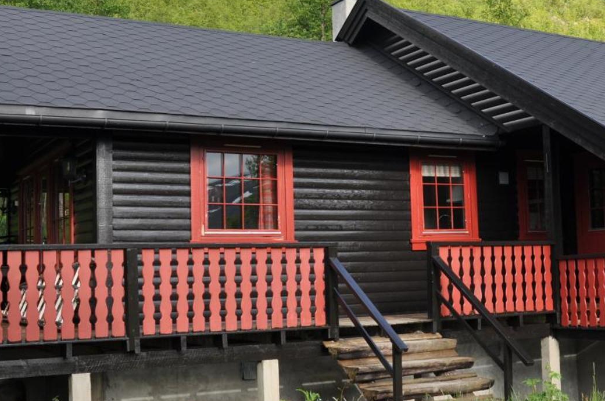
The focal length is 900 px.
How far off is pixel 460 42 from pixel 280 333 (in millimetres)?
5805

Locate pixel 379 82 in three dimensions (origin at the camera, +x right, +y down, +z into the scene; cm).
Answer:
(121, -186, 1407)

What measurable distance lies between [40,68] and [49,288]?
3164mm

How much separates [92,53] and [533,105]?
5938 mm

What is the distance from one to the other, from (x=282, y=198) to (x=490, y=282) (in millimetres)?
2903

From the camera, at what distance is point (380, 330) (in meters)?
11.0

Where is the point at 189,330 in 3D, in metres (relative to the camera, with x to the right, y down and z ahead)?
(-1.20, 1.39, 9.76)

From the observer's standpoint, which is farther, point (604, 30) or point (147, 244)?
point (604, 30)

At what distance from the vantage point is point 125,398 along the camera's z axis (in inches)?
406

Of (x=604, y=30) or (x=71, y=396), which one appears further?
(x=604, y=30)

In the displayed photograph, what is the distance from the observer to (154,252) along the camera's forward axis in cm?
974

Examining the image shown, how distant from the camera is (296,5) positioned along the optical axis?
40.3m

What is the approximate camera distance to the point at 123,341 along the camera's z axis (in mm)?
9675

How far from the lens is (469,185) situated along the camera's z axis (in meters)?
13.0

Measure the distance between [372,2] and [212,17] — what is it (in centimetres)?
4103

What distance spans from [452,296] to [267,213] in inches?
102

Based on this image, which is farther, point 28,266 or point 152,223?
point 152,223

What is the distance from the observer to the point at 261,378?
33.3 ft

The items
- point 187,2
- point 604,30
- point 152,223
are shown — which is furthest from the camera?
point 604,30

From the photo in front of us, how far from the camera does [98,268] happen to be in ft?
31.0

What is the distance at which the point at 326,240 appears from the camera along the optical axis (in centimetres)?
1188

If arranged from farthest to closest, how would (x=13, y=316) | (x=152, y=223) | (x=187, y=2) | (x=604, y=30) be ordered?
(x=604, y=30) → (x=187, y=2) → (x=152, y=223) → (x=13, y=316)

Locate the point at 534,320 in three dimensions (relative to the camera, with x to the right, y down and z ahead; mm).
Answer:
(3145, 1629, 11962)
